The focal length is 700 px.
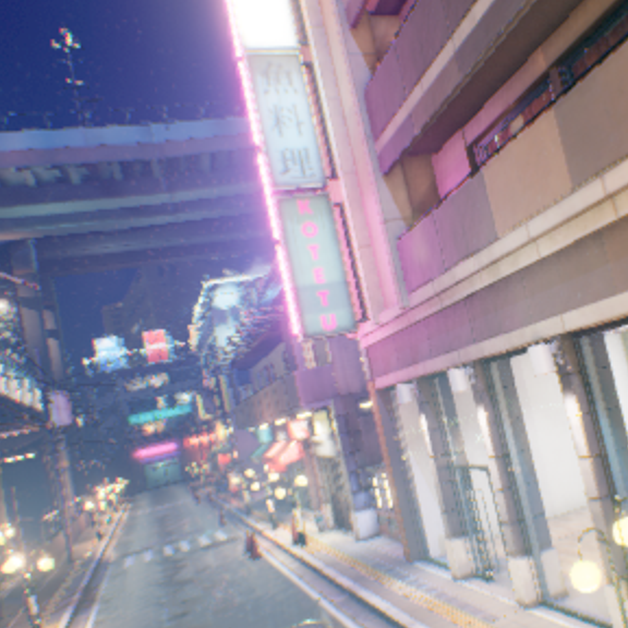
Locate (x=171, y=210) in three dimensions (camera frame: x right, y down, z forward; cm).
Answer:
(-1118, -862, 6238)

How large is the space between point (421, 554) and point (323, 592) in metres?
2.48

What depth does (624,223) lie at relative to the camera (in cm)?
734

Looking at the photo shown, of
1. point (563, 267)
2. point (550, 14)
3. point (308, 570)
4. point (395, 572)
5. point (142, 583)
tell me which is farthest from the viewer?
point (142, 583)

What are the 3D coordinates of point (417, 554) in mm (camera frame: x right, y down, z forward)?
(2579, 5840, 16692)

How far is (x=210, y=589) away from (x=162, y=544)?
14622 mm

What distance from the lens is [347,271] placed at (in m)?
16.7

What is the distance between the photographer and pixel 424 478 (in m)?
17.1

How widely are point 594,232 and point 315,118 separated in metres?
10.6

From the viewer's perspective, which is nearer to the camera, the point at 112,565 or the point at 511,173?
the point at 511,173

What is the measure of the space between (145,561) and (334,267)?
19.1m

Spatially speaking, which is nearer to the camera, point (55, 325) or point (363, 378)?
point (363, 378)

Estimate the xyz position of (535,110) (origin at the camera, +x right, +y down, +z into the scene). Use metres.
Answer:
(3.71, -3.41, 11.17)

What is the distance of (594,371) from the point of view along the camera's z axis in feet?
29.6

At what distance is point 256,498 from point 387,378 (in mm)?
29822

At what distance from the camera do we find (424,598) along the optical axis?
43.9 feet

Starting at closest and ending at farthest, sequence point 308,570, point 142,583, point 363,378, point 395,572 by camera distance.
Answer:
point 395,572 → point 308,570 → point 363,378 → point 142,583

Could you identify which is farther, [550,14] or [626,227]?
[550,14]

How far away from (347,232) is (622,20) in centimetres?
899

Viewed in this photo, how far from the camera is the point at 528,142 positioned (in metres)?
8.64

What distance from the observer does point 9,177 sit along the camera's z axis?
53772 millimetres

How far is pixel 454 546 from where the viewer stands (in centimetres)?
1399

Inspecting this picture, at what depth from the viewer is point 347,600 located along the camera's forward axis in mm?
15571
